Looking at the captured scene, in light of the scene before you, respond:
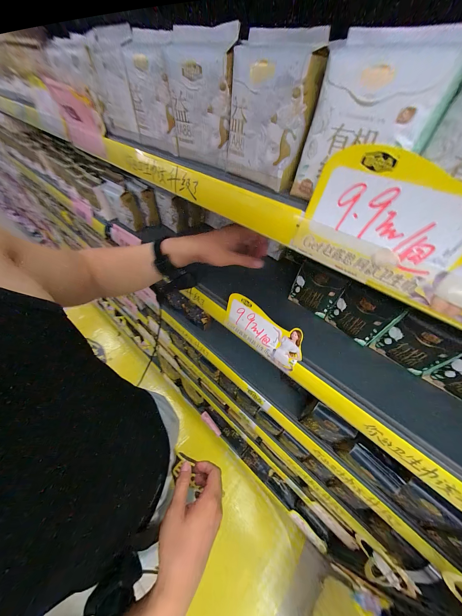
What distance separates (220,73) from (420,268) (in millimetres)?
277

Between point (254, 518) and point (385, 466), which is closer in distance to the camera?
point (385, 466)

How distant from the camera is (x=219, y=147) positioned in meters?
0.26

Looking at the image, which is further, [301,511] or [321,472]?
[301,511]

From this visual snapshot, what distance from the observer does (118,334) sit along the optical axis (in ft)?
5.19

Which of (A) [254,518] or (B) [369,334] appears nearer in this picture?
(B) [369,334]

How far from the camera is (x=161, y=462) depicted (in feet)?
1.44

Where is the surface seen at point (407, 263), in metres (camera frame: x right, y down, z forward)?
(0.155, -0.039, 0.180)

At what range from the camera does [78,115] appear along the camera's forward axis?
0.39 m

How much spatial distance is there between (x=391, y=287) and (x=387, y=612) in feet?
2.88

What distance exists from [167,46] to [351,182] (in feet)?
0.84

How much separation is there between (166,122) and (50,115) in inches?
16.86

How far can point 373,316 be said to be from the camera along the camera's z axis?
35.3 centimetres

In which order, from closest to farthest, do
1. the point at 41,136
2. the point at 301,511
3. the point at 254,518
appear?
the point at 41,136 < the point at 301,511 < the point at 254,518

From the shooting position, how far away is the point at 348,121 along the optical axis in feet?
0.55

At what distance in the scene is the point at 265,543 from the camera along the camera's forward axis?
1050 millimetres

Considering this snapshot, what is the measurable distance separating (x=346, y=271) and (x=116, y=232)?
2.100 ft

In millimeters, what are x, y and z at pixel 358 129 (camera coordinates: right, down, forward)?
(104, -145, 166)

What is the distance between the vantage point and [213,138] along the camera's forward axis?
0.834ft

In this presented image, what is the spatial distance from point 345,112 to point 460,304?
7.15 inches

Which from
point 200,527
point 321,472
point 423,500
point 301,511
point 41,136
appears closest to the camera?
point 200,527

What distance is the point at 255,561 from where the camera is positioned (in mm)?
1026

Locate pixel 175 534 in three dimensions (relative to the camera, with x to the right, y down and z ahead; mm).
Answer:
(-71, 294, 265)
